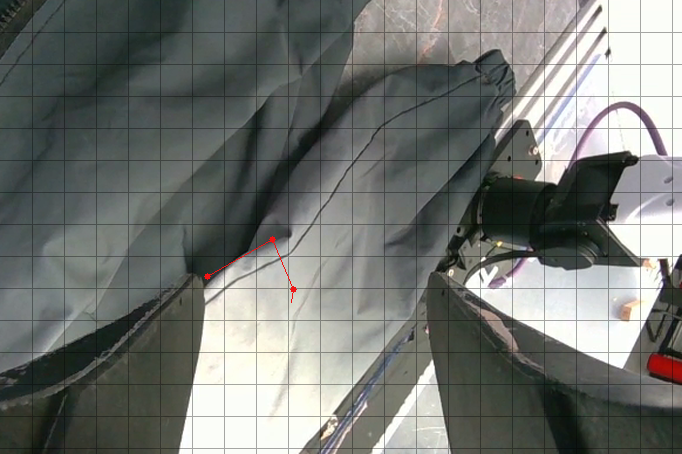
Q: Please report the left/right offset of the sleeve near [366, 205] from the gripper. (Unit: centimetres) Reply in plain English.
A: Roughly 4 cm right for the sleeve near [366, 205].
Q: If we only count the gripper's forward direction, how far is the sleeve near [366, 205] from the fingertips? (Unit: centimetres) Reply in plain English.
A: 15 cm ahead.
